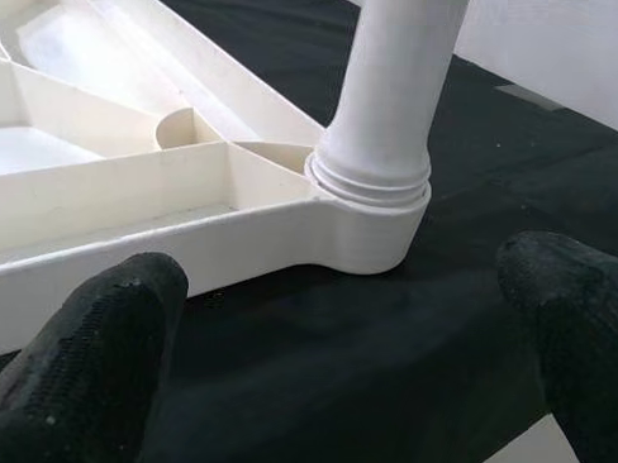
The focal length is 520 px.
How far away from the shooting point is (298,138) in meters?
0.302

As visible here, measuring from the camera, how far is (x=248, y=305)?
227mm

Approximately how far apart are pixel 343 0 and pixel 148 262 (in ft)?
2.528

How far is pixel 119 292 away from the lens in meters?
0.079

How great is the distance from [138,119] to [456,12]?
0.596 ft

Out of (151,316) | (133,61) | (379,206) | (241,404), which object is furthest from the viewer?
(133,61)

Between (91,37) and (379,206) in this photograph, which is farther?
(91,37)

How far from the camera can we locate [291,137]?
1.007ft

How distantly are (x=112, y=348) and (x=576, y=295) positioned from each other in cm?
6.8

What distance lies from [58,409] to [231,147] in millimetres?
216

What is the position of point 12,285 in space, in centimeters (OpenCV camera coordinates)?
(-9.9, 1.8, 17.1)

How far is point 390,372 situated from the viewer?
22.2 cm

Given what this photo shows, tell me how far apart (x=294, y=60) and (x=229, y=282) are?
13.43 inches

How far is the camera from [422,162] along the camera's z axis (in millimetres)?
244

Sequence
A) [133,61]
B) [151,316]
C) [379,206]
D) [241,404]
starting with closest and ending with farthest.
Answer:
[151,316]
[241,404]
[379,206]
[133,61]

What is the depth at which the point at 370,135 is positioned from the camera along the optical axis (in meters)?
0.230

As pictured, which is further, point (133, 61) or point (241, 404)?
point (133, 61)

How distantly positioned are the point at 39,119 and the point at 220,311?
19.8 cm

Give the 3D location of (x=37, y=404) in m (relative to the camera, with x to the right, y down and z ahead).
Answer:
(-0.032, 0.021, 0.062)

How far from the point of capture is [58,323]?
0.237 ft

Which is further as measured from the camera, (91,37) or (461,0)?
(91,37)

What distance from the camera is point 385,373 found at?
0.221 meters

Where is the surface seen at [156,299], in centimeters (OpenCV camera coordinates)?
(-2.5, 1.1, 8.6)
